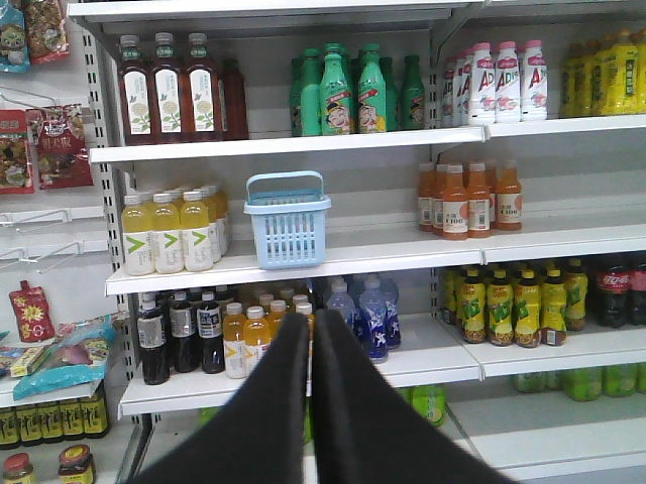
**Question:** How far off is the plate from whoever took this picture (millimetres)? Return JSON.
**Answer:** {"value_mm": null}

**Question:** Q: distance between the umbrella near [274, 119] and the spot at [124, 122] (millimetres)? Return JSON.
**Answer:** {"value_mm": null}

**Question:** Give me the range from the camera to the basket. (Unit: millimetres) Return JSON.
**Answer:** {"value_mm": 1099}

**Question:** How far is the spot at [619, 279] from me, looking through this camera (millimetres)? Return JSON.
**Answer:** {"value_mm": 1390}

